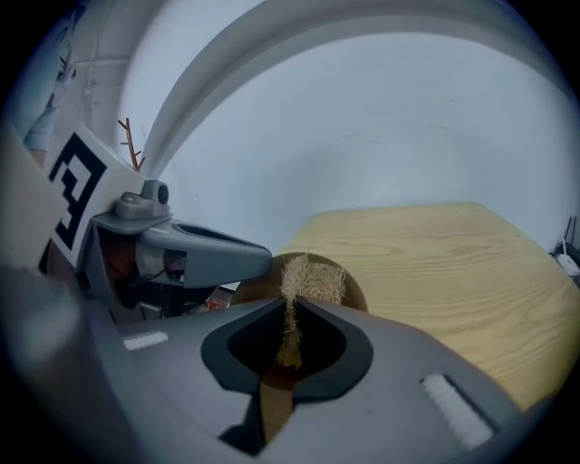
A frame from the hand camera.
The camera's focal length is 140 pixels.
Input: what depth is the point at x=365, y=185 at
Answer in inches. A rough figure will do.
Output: I'd estimate 15 in.
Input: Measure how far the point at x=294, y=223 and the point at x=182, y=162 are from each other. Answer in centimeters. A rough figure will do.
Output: Close to 85 cm.
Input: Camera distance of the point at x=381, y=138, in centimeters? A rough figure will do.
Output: The point at x=381, y=138 sits about 31 cm away.
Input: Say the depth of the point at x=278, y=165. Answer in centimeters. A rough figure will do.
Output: Estimated at 48 cm.
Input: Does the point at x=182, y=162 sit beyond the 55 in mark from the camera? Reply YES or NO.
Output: NO
